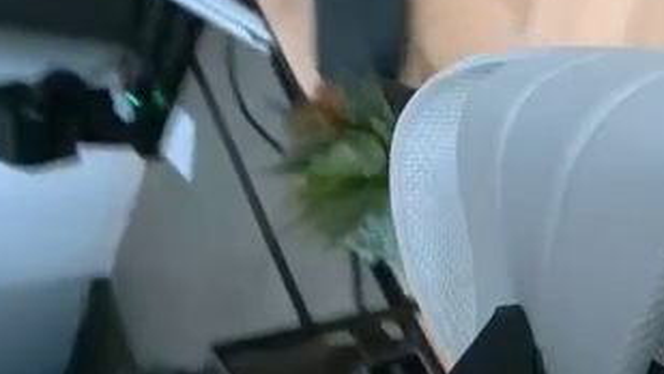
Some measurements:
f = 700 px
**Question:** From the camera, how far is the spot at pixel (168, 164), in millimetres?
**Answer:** 3241 millimetres.

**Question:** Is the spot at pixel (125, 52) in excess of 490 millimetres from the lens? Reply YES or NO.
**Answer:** YES.

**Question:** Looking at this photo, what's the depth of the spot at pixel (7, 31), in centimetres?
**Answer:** 71.8 centimetres.

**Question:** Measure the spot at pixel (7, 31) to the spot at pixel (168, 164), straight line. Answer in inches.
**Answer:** 100.6 inches.

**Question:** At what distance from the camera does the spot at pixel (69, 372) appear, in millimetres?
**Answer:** 4355 millimetres.

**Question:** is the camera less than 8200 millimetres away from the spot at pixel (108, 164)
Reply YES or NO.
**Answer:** YES.

